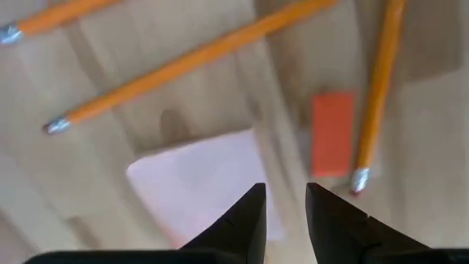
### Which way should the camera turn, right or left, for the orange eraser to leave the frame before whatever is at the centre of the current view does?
left

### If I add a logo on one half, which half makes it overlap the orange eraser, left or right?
right

